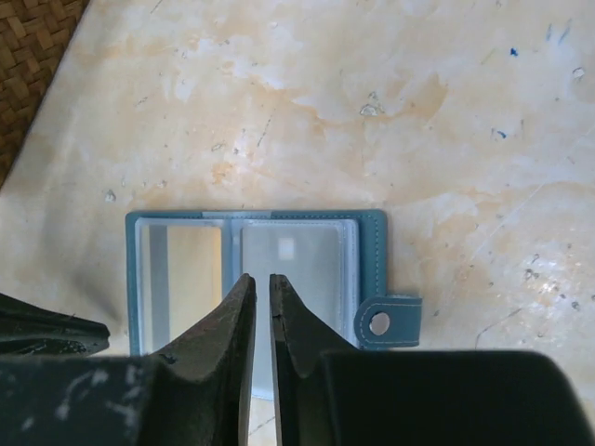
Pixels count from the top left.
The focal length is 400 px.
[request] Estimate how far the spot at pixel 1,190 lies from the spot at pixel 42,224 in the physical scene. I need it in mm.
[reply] 51 millimeters
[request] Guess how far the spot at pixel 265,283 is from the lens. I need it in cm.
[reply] 21.7 centimeters
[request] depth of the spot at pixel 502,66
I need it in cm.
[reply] 17.7 centimeters
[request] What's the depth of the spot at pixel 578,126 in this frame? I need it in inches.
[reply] 6.6 inches
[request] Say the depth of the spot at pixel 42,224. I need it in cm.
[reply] 27.7 centimeters
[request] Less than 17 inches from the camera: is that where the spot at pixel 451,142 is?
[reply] Yes
